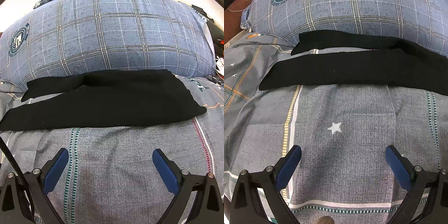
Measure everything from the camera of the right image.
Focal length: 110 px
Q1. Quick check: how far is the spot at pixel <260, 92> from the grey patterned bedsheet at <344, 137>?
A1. 19.5 cm

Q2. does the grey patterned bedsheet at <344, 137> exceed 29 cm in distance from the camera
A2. no

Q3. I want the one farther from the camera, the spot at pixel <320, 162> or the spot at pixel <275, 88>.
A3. the spot at pixel <275, 88>

